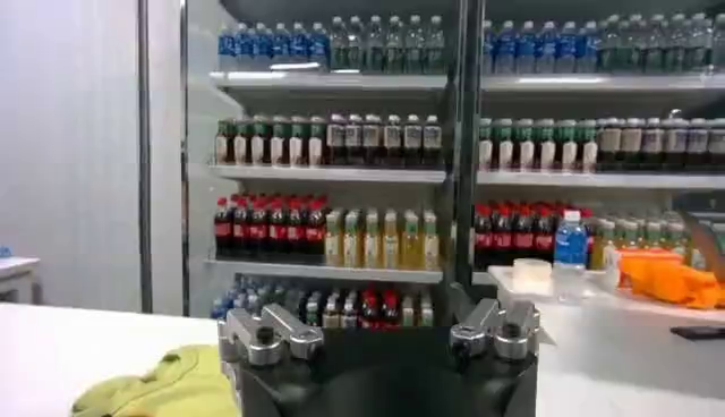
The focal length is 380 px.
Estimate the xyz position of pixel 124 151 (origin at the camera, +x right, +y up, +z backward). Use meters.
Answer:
(-1.354, 0.359, -2.072)

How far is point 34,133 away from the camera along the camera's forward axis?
6.968 feet

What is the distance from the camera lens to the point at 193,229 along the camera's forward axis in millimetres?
1362

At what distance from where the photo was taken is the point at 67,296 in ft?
7.103

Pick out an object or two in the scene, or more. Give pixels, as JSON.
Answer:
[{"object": "shirt", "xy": [169, 385]}]

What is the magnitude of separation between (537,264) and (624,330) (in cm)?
37.1

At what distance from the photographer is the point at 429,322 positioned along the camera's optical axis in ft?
4.432

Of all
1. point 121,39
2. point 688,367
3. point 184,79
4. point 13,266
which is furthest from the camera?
point 121,39

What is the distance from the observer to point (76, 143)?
2102 millimetres

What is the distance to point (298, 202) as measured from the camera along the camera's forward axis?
1480mm

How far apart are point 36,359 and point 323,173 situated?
96.6 centimetres

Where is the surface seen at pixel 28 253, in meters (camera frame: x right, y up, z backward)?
(-1.982, -0.220, -2.175)

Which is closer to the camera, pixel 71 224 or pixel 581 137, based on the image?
pixel 581 137

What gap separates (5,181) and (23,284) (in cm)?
159.0

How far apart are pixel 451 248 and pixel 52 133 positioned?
2.317 metres

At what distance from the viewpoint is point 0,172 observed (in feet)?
7.083

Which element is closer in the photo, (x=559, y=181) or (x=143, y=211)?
(x=559, y=181)

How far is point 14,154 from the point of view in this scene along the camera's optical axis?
214.6 cm
